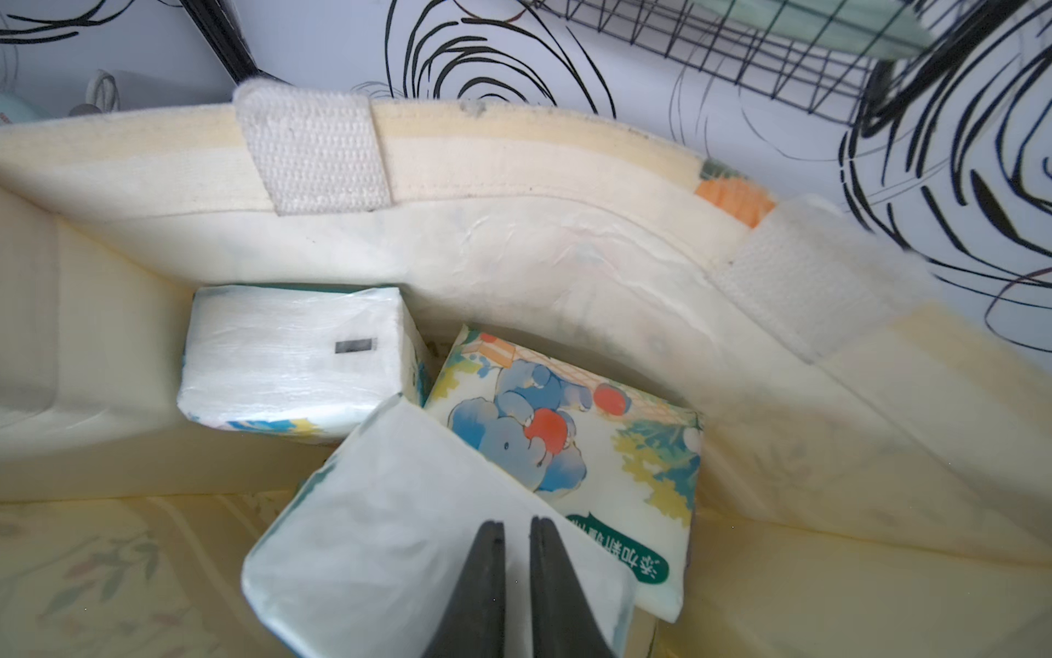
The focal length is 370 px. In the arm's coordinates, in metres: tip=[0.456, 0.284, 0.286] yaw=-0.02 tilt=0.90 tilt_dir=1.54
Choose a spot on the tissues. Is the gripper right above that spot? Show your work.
Tissues: at (295, 353)
Going straight down, the gripper lands at: (517, 538)
Offset right in the image ≈ -0.092 m
Offset up in the image ≈ 0.060 m
Image right, in the arm's axes = (cos(yaw), sin(yaw)) = (cos(-0.02), sin(-0.02)) = (1.000, -0.020)
Image up, in the arm's axes = (-sin(yaw), cos(yaw)) = (0.020, 1.000)
Move = offset right · image right + offset up · image up = -0.092 · (1.000, -0.020) + 0.060 · (0.020, 1.000) = (-0.091, 0.062) m
Target = tip + move = (0.456, 0.284) + (-0.091, 0.062) = (0.365, 0.346) m
Length of the move = √((-0.091)² + 0.062²) = 0.110 m
Lined up (within 0.02 m)? 0.110 ≥ 0.02, so no
